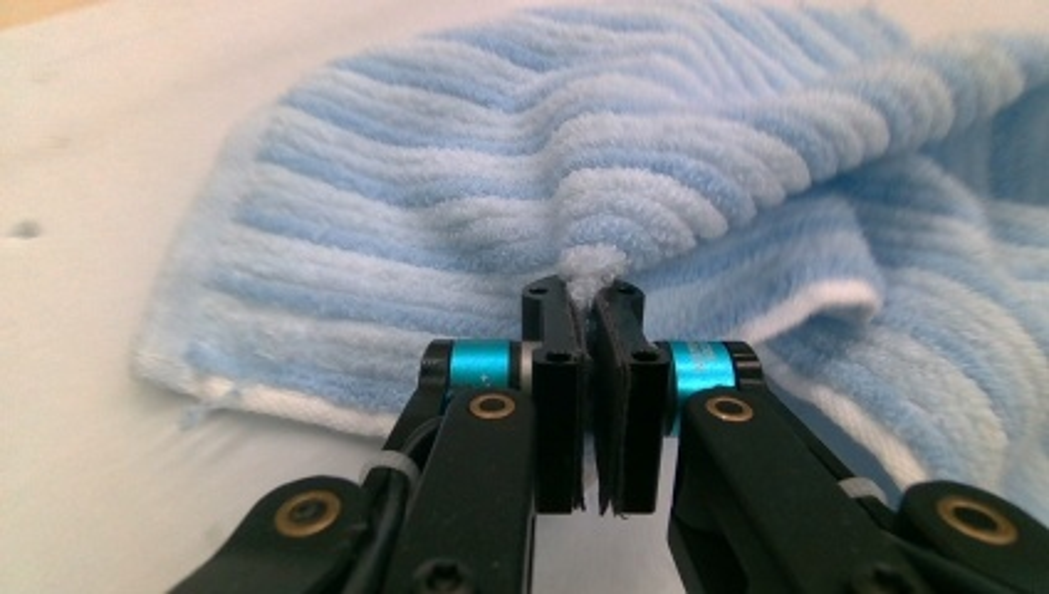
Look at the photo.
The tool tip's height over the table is 26 millimetres.
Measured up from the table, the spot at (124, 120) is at 0 millimetres.
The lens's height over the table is 123 millimetres.
